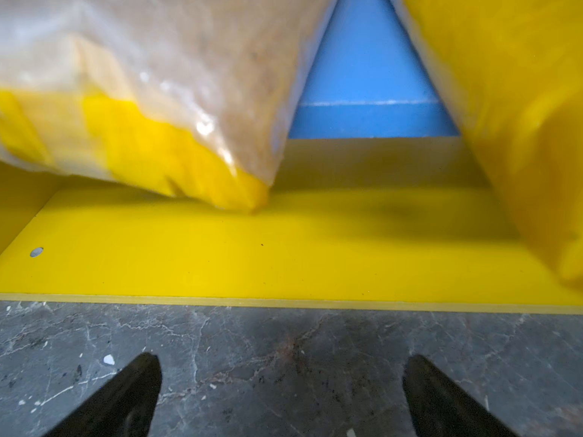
Question: How far back is the spot at pixel 340,330 relative to the spot at pixel 462,25, as seen by the camera?
(A) 5.4 cm
(B) 10.6 cm
Answer: B

Question: How far back is the spot at pixel 348,88 relative to the yellow-ended bag @ 132,130, as seen by the camera?
(A) 4.9 cm
(B) 3.0 cm
Answer: A

Question: How far back is the spot at pixel 107,275 relative to the spot at pixel 96,13, as seen by the camera?
(A) 51.1 cm
(B) 91.9 cm
(C) 28.4 cm
(D) 15.8 cm
Answer: D

Question: Ranking the spot at pixel 137,21 and the spot at pixel 30,235 by distance from the camera, which comes out farther?
(A) the spot at pixel 30,235
(B) the spot at pixel 137,21
Answer: A

Question: In three-dimensional space, how far apart are the yellow-ended bag @ 132,130 and the spot at pixel 462,25?
(A) 8.6 cm
(B) 5.7 cm
Answer: A

Question: From the spot at pixel 30,235, how far is the spot at pixel 107,275?
(A) 20.6 cm
(B) 44.9 cm
(C) 9.4 cm
Answer: C

